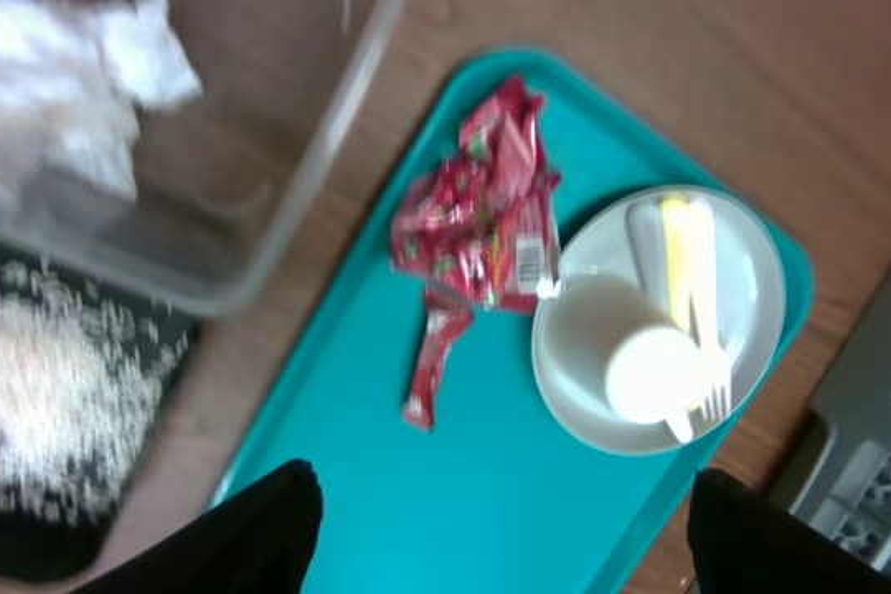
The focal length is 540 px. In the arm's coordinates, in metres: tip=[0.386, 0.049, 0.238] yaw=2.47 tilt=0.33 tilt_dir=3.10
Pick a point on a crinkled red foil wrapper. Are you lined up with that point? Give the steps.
Crinkled red foil wrapper: at (474, 225)
Going straight down, the gripper lands at: (401, 260)
Offset right in the image ≈ 0.039 m
Offset up in the image ≈ 0.020 m
Image right, in the arm's axes = (cos(yaw), sin(yaw)) = (cos(2.47), sin(2.47)) = (-0.783, 0.622)
Image up, in the arm's axes = (-sin(yaw), cos(yaw)) = (-0.622, -0.783)
Move = offset right × image right + offset up × image up = 0.039 × (-0.783, 0.622) + 0.020 × (-0.622, -0.783) = (-0.043, 0.009) m
New position = tip + move = (0.386, 0.049) + (-0.043, 0.009) = (0.343, 0.058) m
Distance to move = √((-0.043)² + 0.009²) = 0.044 m
Lined up (within 0.02 m)? 0.044 ≥ 0.02, so no
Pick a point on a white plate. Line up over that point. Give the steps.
White plate: at (598, 254)
Going straight down, the gripper lands at: (401, 260)
Offset right in the image ≈ 0.125 m
Offset up in the image ≈ -0.004 m
Image right, in the arm's axes = (cos(yaw), sin(yaw)) = (cos(2.47), sin(2.47)) = (-0.783, 0.622)
Image up, in the arm's axes = (-sin(yaw), cos(yaw)) = (-0.622, -0.783)
Move = offset right × image right + offset up × image up = 0.125 × (-0.783, 0.622) + (-0.004) × (-0.622, -0.783) = (-0.095, 0.081) m
New position = tip + move = (0.386, 0.049) + (-0.095, 0.081) = (0.291, 0.130) m
Distance to move = √((-0.095)² + 0.081²) = 0.125 m
Lined up already (within 0.02 m)? 0.125 ≥ 0.02, so no
